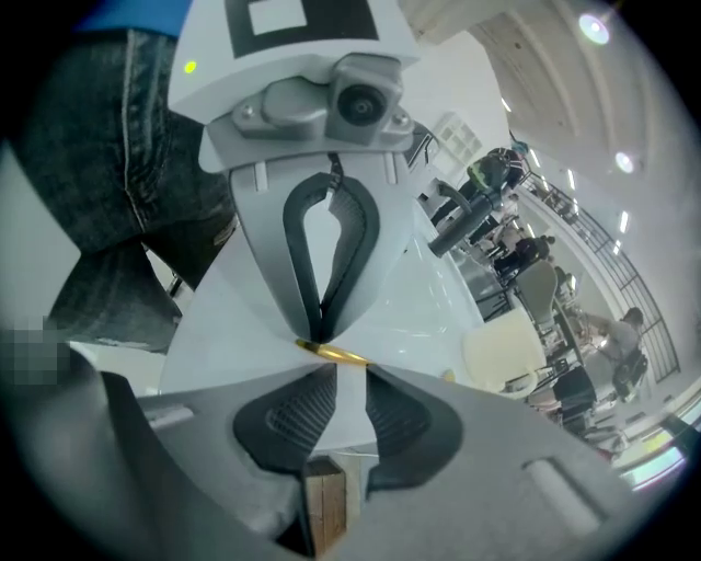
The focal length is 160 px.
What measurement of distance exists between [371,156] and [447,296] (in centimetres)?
26.7

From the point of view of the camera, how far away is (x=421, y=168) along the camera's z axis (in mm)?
2132

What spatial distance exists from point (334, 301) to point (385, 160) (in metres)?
0.098

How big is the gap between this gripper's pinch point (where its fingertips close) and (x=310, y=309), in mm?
41

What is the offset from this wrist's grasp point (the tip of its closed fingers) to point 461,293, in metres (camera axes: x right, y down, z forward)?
(0.225, -0.031, 0.191)

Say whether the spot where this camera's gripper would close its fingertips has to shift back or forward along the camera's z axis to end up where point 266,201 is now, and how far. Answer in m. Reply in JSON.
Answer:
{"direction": "back", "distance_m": 0.020}

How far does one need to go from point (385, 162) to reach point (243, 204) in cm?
9.2

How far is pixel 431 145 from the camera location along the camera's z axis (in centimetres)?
184.5

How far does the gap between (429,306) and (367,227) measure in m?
0.194

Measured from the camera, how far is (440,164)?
2913mm

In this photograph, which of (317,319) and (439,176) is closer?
(317,319)

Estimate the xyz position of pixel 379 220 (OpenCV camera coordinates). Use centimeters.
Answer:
(1.6, -3.7, 9.6)

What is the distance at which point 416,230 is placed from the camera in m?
0.382

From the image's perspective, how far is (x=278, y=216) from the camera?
8.9cm

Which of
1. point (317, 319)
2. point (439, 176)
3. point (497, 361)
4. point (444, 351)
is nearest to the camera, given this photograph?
point (317, 319)

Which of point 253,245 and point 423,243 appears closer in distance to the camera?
point 253,245

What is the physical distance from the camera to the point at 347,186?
9.3 centimetres

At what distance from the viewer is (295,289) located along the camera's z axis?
9.8 centimetres

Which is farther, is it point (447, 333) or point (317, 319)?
point (447, 333)

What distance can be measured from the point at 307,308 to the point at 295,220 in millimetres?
55

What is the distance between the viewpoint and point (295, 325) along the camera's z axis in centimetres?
10.5

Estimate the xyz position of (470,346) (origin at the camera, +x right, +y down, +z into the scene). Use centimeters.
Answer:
(16.2, 9.0, 19.1)

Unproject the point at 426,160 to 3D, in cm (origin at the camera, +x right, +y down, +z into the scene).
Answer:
(110.7, -184.0, 204.2)

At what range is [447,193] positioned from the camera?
0.254m

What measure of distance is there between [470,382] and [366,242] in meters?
0.219

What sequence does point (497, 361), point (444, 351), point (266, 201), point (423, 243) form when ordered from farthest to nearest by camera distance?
point (423, 243) > point (444, 351) > point (497, 361) > point (266, 201)

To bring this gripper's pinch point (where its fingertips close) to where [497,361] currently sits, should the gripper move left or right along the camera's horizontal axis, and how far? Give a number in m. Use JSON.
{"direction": "right", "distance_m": 0.179}
